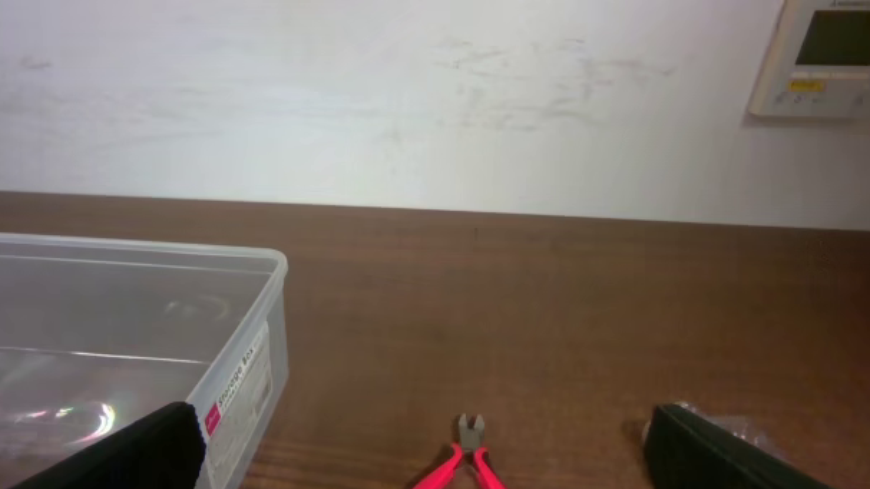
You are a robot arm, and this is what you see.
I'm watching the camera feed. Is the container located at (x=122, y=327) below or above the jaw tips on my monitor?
above
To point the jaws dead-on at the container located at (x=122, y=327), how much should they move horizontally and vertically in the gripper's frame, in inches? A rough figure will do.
9 inches left, 5 inches down
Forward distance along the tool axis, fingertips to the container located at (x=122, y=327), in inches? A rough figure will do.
roughly 9 inches
